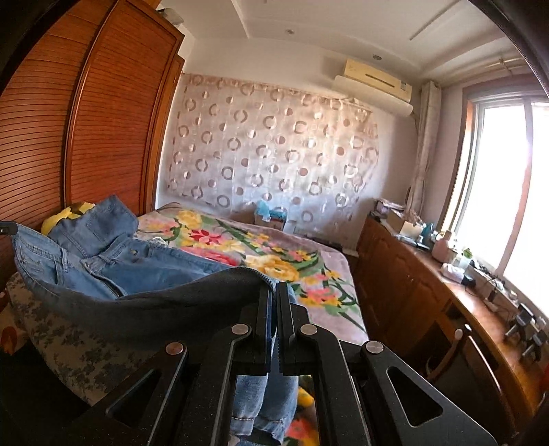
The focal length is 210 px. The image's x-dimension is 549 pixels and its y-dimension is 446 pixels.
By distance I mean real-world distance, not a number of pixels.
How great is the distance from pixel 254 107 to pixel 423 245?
1977mm

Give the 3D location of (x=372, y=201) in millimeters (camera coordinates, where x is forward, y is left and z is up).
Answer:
(2051, -1042, 377)

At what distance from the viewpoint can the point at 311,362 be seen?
6.7 centimetres

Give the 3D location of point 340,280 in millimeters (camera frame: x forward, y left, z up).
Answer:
(1056, -353, -216)

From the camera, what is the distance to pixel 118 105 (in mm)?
810

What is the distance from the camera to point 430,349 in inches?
31.70

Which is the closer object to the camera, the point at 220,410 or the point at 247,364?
the point at 220,410

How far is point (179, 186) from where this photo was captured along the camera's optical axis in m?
2.206

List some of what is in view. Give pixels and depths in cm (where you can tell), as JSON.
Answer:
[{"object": "jeans", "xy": [144, 274]}, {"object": "wooden counter", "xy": [446, 292], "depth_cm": 84.1}, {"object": "floral blanket", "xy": [268, 254], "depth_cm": 113.6}, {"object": "cuff", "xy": [264, 401]}, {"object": "wooden wardrobe", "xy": [69, 137]}]

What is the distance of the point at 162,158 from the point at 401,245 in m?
2.491

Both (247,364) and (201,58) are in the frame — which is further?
(201,58)

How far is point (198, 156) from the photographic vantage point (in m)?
2.108

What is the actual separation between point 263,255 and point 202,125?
1.715m

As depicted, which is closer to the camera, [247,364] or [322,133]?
[247,364]

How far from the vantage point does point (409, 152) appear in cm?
187.1

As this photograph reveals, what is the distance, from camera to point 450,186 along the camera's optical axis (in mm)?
1336

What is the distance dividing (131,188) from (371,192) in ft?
6.978

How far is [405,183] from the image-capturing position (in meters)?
1.959
